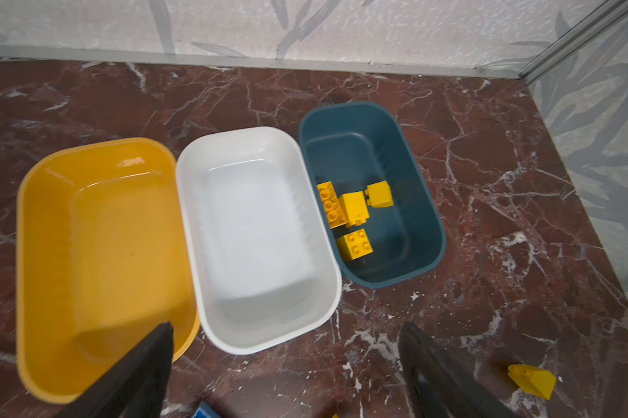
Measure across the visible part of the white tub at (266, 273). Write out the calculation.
True size ~ 24.5 cm
Edges: (236, 130), (279, 343)
Size in the image = sqrt((279 - 236)**2 + (343 - 130)**2) = 217 px
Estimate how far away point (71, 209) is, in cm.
32.1
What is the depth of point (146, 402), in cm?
7.9
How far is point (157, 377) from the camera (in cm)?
8.4
